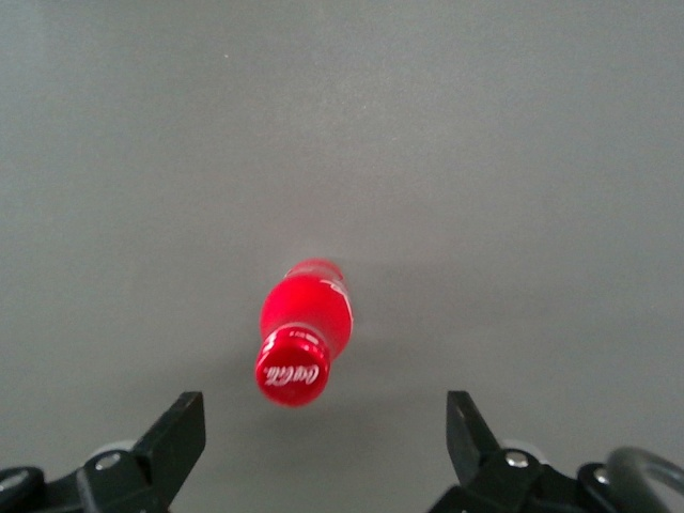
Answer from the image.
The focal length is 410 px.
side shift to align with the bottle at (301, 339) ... 0.7 cm to the left
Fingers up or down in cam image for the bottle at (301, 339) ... Up
